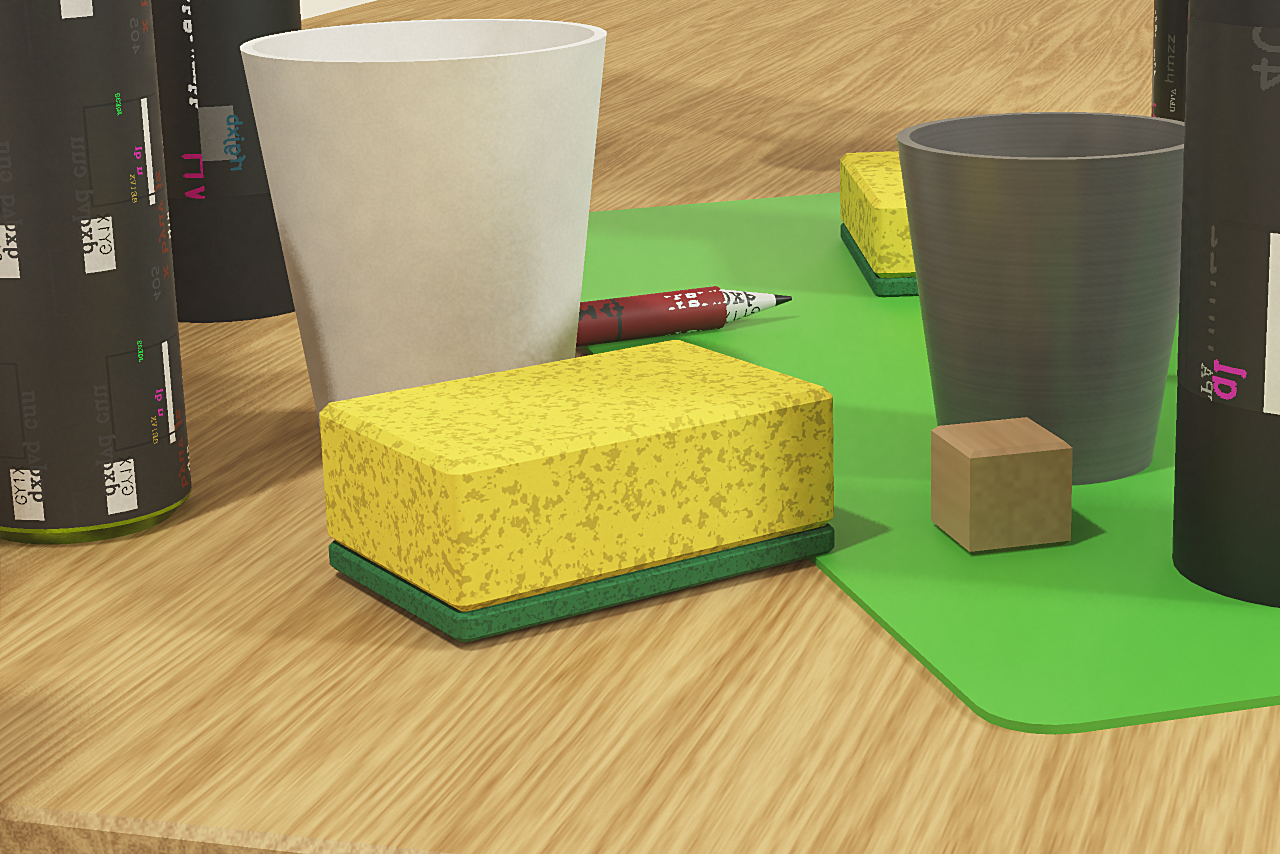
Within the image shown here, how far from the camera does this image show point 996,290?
0.55 metres

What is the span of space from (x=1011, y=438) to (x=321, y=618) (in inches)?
6.00

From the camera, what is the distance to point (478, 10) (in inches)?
66.74

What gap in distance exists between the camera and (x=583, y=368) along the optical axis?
540mm

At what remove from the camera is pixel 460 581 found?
476mm

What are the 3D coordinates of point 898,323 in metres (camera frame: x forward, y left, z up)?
(0.733, -0.078, 0.031)

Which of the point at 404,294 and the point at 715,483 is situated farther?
the point at 404,294

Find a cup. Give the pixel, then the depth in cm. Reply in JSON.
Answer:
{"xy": [1050, 273], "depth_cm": 54.8}

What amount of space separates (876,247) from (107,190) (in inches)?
11.74

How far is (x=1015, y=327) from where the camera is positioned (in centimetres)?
55.6

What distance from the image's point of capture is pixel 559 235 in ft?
1.97

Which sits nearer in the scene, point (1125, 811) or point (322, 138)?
point (1125, 811)

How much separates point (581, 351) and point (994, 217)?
0.653 feet

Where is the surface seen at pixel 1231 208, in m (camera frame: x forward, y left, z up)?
(0.473, -0.115, 0.043)

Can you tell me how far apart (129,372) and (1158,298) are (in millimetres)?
236

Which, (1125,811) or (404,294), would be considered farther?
(404,294)

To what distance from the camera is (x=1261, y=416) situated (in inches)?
18.80

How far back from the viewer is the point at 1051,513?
0.52m

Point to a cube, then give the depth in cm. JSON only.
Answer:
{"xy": [1001, 485], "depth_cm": 51.8}
